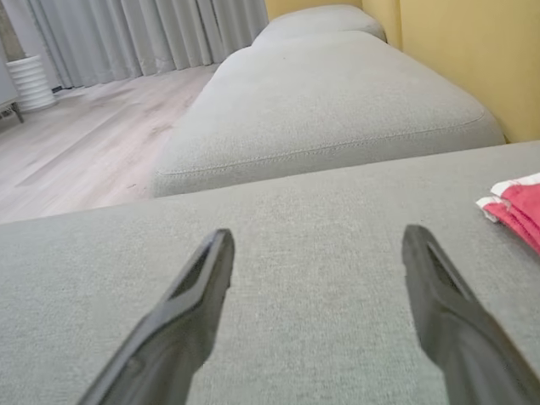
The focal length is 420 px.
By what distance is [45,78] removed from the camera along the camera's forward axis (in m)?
3.179

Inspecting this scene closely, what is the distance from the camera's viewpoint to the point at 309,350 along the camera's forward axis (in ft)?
0.711

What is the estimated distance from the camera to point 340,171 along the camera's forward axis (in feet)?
1.413

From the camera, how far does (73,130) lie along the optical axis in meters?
2.434

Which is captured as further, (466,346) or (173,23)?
(173,23)

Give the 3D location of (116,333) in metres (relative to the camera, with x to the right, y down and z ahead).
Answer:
(-0.091, 0.079, 0.259)

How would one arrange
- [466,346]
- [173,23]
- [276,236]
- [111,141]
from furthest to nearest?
[173,23]
[111,141]
[276,236]
[466,346]

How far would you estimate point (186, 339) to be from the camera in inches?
3.17

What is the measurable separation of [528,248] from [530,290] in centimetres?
4.1

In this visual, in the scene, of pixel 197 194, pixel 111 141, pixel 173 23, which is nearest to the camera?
pixel 197 194

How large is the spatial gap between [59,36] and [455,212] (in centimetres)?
413.5

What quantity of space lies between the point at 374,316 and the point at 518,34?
531mm

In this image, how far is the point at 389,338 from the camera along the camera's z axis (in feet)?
0.697

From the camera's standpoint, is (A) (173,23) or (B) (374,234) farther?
(A) (173,23)

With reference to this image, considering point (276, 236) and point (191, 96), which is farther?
point (191, 96)

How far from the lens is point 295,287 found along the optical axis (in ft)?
0.854

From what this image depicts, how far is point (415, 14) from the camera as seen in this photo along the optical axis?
47.66 inches

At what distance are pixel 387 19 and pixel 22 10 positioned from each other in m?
3.214

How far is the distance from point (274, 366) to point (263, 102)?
1.955 feet

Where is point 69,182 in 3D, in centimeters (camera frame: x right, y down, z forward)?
(-77.0, -7.6, 170.0)

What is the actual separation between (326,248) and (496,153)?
230 millimetres

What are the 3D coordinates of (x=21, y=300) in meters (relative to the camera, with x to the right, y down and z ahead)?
(-0.177, 0.071, 0.315)

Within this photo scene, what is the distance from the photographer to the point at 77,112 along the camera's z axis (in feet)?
9.519
